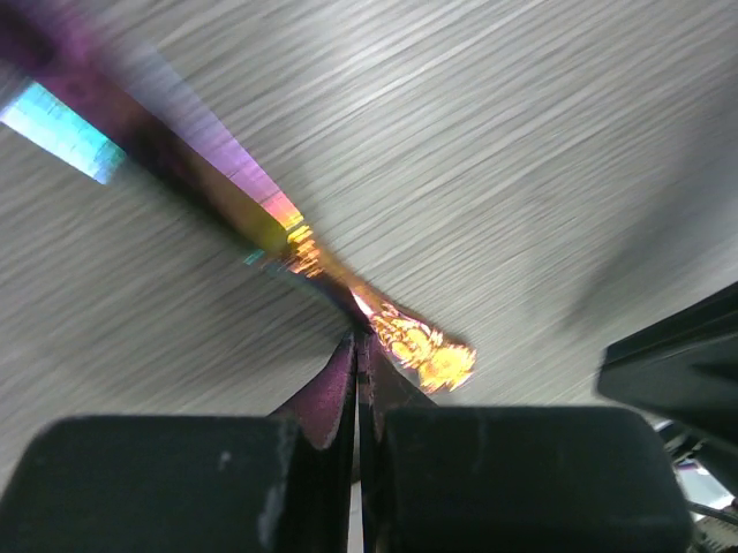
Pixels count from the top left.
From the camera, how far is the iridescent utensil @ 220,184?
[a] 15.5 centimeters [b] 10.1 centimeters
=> b
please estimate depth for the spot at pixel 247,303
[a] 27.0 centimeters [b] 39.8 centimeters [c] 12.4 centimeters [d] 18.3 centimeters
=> c
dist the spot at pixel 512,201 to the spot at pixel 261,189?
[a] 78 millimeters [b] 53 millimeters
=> a
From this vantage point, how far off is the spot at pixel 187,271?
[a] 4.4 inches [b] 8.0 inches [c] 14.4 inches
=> a
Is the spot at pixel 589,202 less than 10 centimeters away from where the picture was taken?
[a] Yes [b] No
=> b
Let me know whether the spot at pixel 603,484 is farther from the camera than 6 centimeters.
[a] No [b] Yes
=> a
